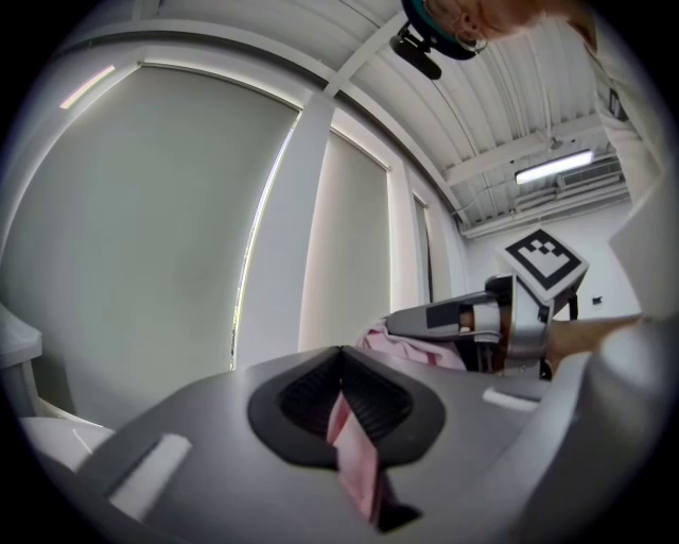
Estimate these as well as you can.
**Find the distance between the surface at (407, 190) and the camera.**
The distance between the lens and the surface at (407, 190) is 123.2 cm.

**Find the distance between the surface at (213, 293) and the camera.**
The distance between the lens and the surface at (213, 293) is 49.5 cm.

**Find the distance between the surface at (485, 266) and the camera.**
The distance between the lens and the surface at (485, 266) is 225.7 cm.

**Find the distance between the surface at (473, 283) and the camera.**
The distance between the lens and the surface at (473, 283) is 237.2 cm.

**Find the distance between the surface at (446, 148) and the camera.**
The distance between the lens and the surface at (446, 148) is 132.3 cm.

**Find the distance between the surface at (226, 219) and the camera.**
The distance between the lens and the surface at (226, 219) is 55.4 cm.

